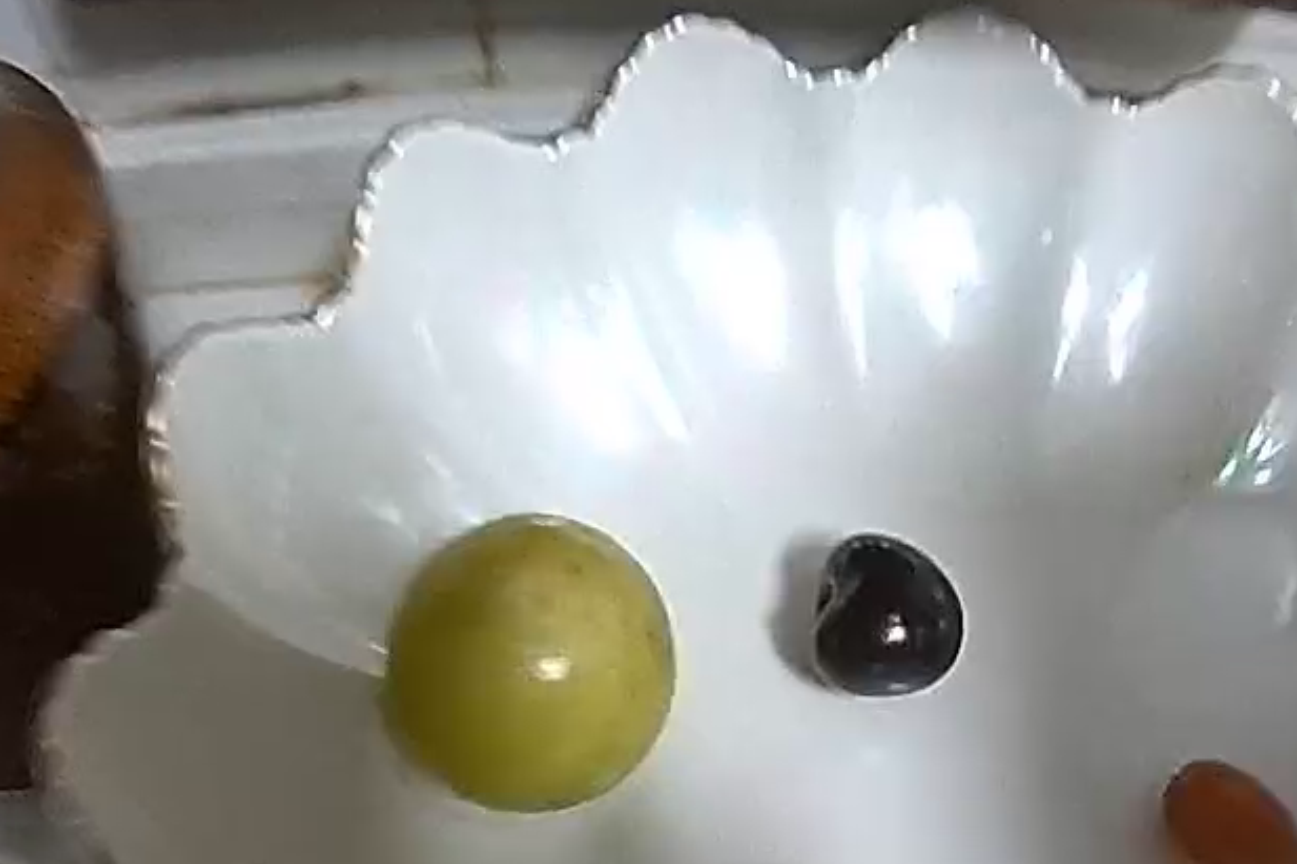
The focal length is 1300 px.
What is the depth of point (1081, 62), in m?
0.269
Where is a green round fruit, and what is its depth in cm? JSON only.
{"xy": [528, 661], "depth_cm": 19.7}
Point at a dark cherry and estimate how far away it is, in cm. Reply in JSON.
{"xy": [888, 608], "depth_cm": 22.0}
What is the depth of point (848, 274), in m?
0.268
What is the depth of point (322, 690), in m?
0.212
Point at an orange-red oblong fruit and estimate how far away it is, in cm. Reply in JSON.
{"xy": [1234, 825], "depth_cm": 20.3}
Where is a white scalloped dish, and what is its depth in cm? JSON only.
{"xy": [1041, 284], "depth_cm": 26.6}
